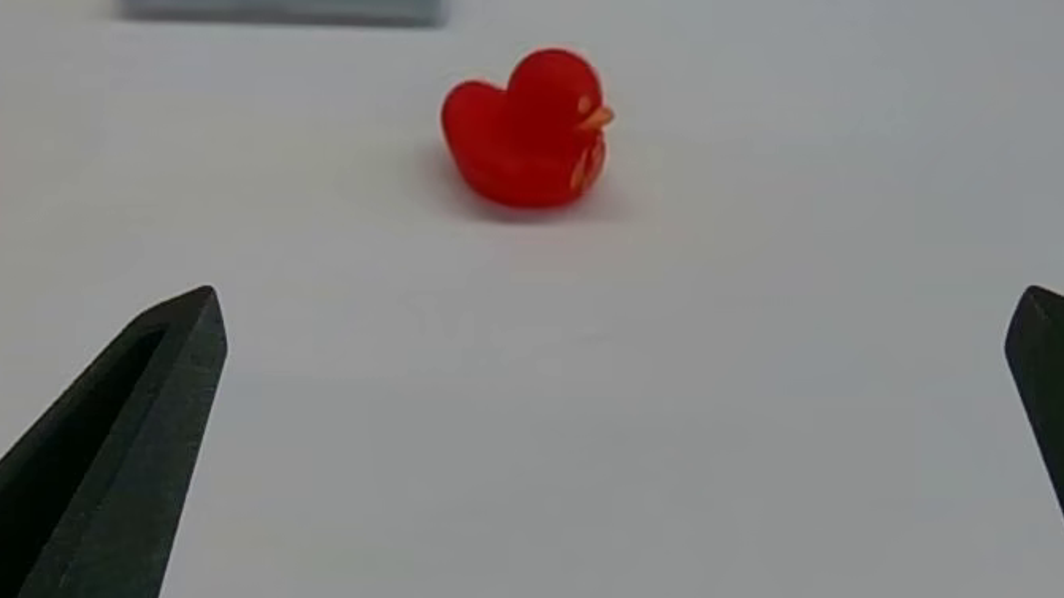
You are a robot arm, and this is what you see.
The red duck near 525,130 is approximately 47mm in width.
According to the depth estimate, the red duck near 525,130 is 296mm from the camera.
